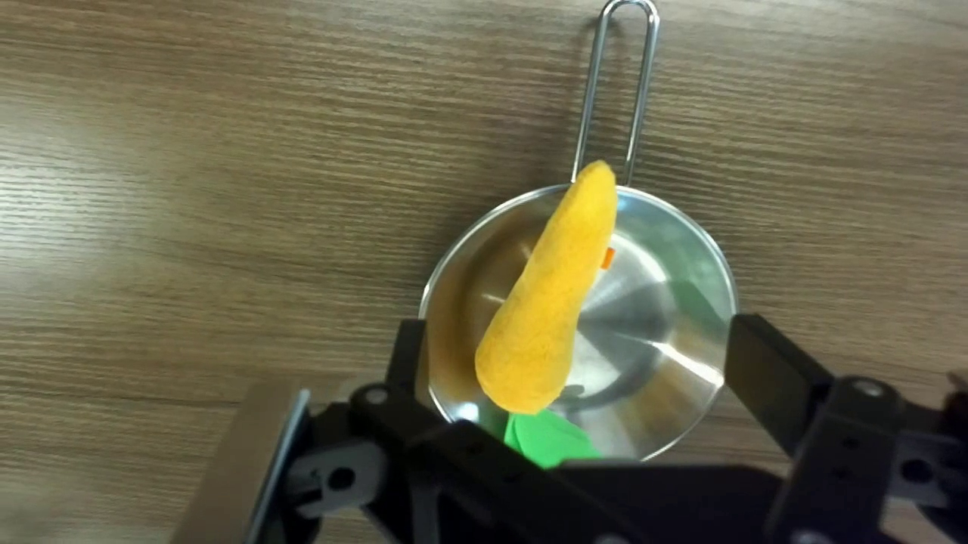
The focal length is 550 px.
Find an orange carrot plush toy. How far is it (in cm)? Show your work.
Pixel: (550, 298)
Opposite edges: (499, 406), (616, 185)
Size in the image = √((616 - 499)² + (406 - 185)²) = 250 px
Real size ≈ 9.7 cm
Depth = focal length × real size / size in the image = 550 × 9.7 / 250 = 21.3 cm
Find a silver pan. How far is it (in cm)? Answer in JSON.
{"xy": [636, 316], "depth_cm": 25.6}
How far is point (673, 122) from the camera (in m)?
0.23
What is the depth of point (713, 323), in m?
0.24
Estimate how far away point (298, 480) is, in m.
0.09
